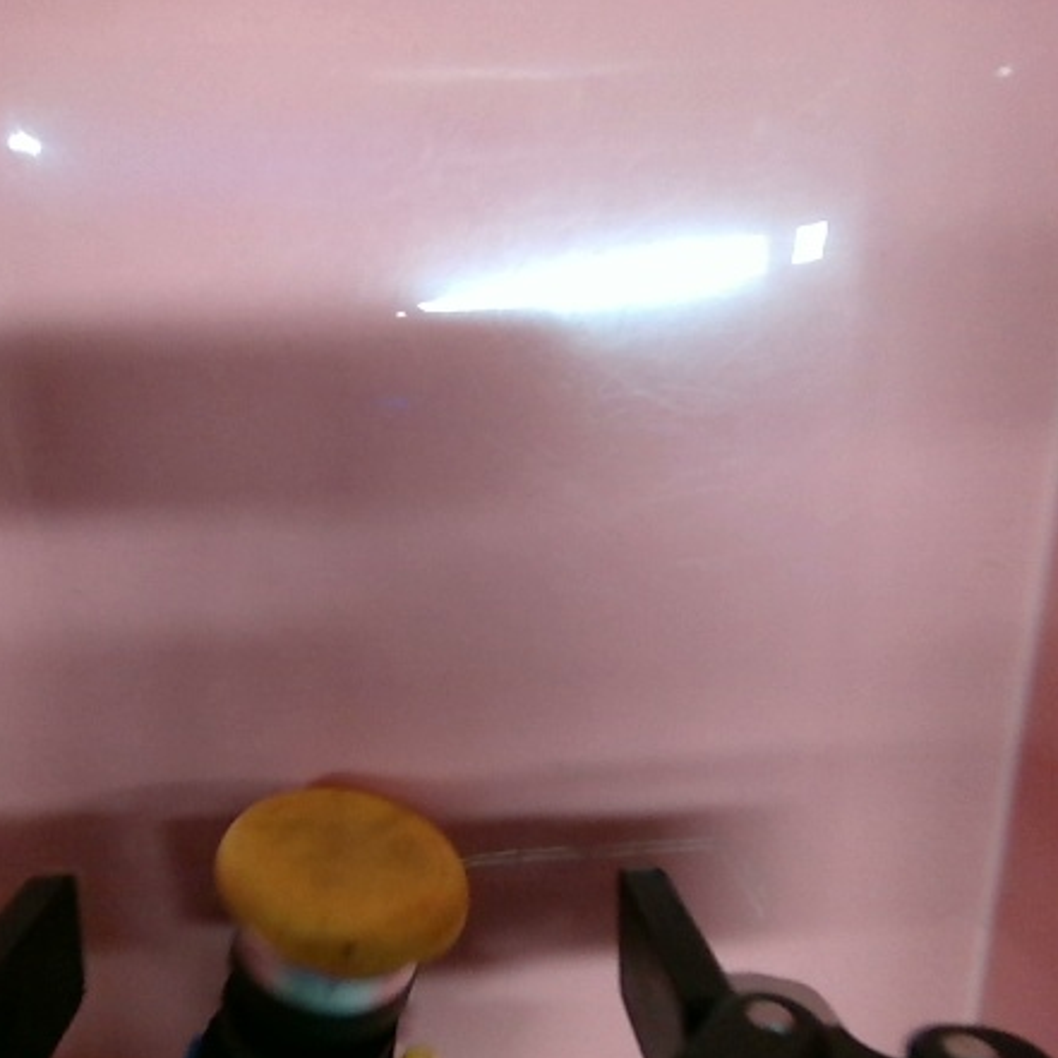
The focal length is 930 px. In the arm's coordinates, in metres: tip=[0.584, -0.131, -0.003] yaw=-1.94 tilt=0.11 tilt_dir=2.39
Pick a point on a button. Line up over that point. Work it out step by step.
Button: at (344, 884)
Going straight down, the gripper lands at: (352, 912)
Gap right in the image ≈ 0.000 m
Gap up in the image ≈ 0.014 m
Image right, in the arm's axes = (cos(yaw), sin(yaw)) = (cos(-1.94), sin(-1.94)) = (-0.361, -0.933)
Image up, in the arm's axes = (-sin(yaw), cos(yaw)) = (0.933, -0.361)
Move = gap right × image right + gap up × image up = 0.000 × (-0.361, -0.933) + 0.014 × (0.933, -0.361) = (0.013, -0.005) m
New position = tip + move = (0.584, -0.131) + (0.013, -0.005) = (0.597, -0.136) m
Distance to move = √(0.013² + (-0.005)²) = 0.014 m
Lined up before the move (within 0.02 m)? 0.014 < 0.02, so yes
